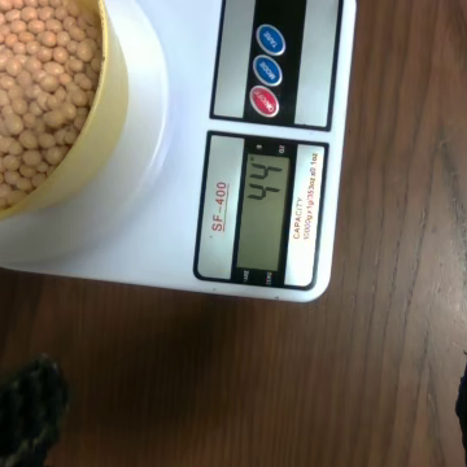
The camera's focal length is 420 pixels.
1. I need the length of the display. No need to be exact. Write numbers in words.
five centimetres
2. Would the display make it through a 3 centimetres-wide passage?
yes
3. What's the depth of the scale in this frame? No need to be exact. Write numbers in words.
nineteen centimetres
